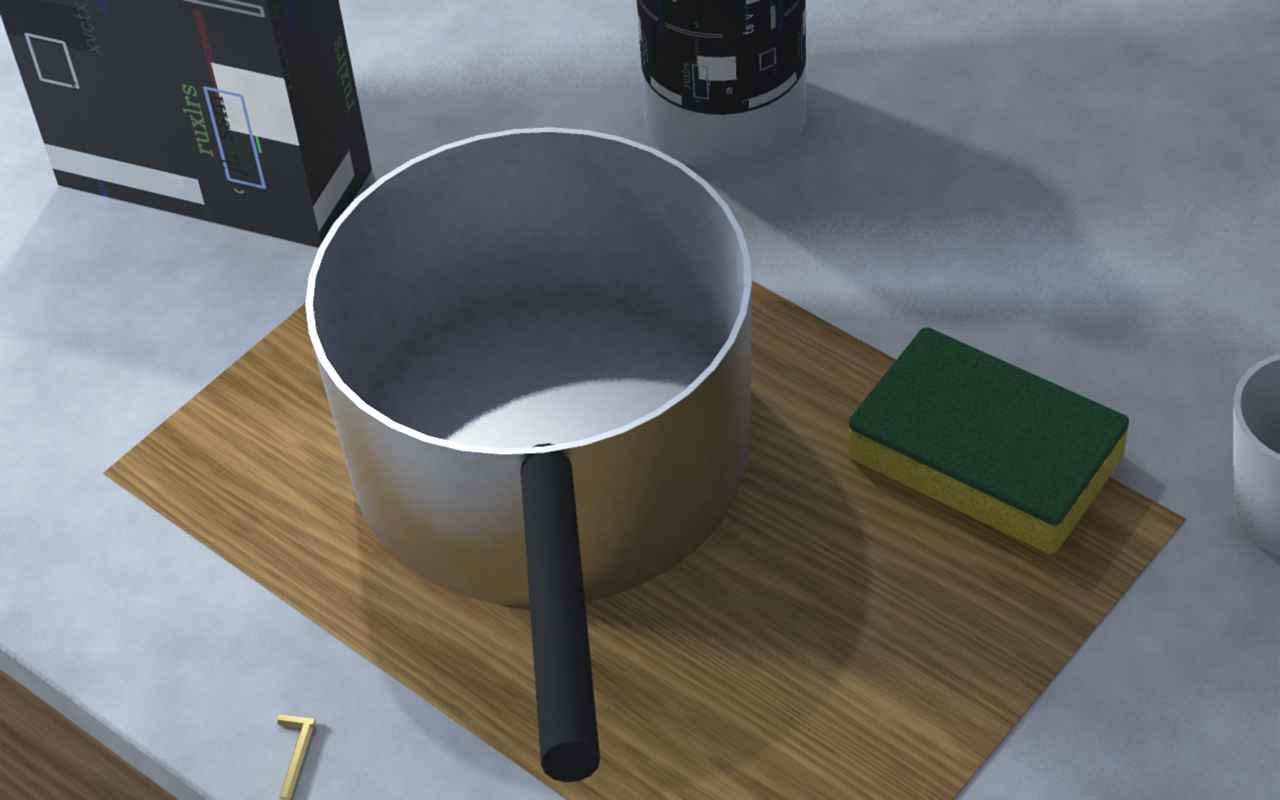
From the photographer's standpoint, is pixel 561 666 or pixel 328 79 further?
pixel 328 79

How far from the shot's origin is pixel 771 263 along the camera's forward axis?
3.986 ft

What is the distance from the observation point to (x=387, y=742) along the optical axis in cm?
103.9

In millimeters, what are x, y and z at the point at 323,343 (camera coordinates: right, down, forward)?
(-144, -26, 1075)

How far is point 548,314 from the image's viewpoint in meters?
1.194

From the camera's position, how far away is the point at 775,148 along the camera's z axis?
1.261 m

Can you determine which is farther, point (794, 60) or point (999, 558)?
point (794, 60)

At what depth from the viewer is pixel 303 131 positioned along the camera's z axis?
46.59 inches

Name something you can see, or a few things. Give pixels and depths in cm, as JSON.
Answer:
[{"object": "pot", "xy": [528, 351], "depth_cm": 117.8}, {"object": "hex key", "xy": [297, 752], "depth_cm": 103.3}]

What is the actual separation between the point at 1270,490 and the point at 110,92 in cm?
60.6

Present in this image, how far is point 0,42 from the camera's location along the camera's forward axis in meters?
1.364

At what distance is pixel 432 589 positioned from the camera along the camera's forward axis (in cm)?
109.1

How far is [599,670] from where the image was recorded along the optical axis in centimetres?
105.7

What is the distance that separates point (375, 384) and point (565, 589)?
0.272 metres

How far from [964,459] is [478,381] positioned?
0.246 metres

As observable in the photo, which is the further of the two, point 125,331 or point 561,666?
point 125,331

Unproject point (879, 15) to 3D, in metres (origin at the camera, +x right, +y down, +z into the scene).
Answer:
(0.136, -0.218, 1.336)

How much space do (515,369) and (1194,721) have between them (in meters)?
0.370
